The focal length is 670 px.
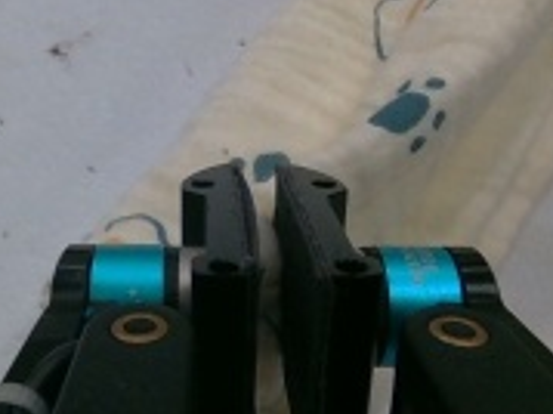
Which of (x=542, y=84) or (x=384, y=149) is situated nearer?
(x=384, y=149)

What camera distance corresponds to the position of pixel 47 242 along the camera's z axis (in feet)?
0.501

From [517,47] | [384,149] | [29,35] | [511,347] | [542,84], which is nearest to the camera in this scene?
[511,347]

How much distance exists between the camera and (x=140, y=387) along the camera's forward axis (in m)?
0.061

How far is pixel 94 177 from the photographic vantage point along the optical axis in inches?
6.37

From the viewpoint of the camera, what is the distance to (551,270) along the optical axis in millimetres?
148

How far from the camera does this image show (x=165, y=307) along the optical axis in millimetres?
73

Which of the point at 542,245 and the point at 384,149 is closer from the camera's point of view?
the point at 384,149

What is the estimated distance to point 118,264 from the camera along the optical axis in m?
0.083

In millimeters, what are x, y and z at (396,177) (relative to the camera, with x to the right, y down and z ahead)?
(21, -5, 121)

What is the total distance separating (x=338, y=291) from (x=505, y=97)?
9.2 cm

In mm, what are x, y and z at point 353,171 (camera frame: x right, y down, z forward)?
(12, -6, 114)

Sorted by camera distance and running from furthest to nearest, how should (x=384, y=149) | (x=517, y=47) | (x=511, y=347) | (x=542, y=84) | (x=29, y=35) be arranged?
1. (x=29, y=35)
2. (x=542, y=84)
3. (x=517, y=47)
4. (x=384, y=149)
5. (x=511, y=347)

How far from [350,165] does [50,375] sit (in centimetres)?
6.2

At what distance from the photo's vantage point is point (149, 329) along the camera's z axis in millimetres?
71

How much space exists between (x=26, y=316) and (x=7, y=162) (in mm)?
44

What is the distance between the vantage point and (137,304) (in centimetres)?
7.4

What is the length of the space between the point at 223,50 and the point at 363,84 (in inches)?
1.85

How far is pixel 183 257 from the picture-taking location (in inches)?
3.28

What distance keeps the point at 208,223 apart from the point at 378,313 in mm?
24

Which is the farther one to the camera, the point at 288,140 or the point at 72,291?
the point at 288,140

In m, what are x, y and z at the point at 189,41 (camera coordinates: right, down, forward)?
(-0.024, -0.046, 0.185)

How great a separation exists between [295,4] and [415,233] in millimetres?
79
